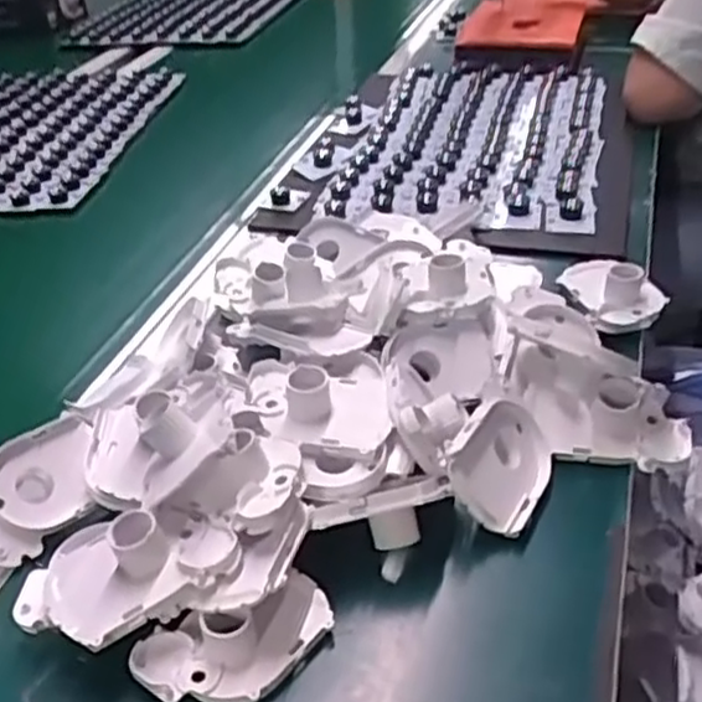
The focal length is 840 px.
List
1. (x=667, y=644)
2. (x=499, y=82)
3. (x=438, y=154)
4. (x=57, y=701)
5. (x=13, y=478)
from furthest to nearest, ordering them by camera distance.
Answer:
1. (x=499, y=82)
2. (x=438, y=154)
3. (x=667, y=644)
4. (x=13, y=478)
5. (x=57, y=701)

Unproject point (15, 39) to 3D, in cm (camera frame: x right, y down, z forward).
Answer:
(-56.3, -52.3, 140.3)

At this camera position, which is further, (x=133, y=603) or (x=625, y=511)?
(x=625, y=511)

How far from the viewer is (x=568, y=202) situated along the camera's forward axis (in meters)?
0.813

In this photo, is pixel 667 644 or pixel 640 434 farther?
pixel 667 644

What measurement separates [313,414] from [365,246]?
9.38 inches

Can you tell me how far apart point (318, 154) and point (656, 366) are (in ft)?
1.356

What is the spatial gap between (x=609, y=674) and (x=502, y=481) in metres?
0.127

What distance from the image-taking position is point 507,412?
1.770 feet

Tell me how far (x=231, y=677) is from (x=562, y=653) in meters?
0.174

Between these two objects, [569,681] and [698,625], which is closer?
[569,681]

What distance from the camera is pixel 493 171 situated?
0.873m

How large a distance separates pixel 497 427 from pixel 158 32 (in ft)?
3.555

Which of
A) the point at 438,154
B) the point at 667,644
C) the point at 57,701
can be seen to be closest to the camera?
the point at 57,701

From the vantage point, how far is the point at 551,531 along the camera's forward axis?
50.7cm

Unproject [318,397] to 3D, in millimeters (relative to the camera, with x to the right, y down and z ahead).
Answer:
(-21, 29, 517)

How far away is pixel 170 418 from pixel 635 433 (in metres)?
0.290

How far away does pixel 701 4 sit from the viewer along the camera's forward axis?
0.871 meters

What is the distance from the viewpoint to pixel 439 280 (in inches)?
24.63

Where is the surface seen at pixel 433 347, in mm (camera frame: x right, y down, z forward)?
(58, -2, 608)

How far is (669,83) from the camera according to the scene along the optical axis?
3.092 ft

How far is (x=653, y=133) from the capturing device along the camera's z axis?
3.133 ft

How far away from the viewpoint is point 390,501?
0.464 metres
